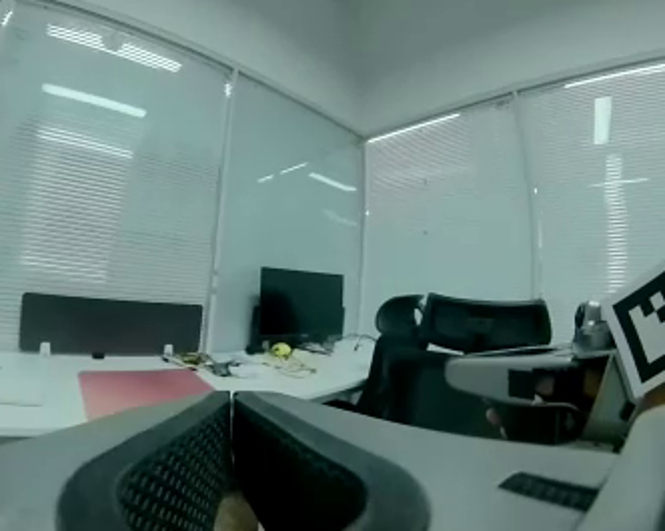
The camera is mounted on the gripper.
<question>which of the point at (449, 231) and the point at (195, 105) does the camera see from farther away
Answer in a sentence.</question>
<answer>It would be the point at (449, 231).</answer>
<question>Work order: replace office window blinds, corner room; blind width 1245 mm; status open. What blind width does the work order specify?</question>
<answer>1245 mm</answer>
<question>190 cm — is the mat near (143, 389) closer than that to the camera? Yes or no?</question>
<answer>Yes</answer>
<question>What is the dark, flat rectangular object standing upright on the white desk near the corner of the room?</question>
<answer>It is a computer monitor.</answer>
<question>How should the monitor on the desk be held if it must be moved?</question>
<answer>By its frame or stand, without pressing the screen.</answer>
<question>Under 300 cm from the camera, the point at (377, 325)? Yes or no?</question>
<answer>Yes</answer>
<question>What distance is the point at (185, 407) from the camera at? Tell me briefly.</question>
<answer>Estimated at 8.7 cm.</answer>
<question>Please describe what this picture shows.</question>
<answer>The picture shows an office with glass walls and blinds, white desks, a monitor, black office chairs, a flat red item on a desk, and a black-and-white marker at the right edge, with dark gripper fingers in the foreground.</answer>
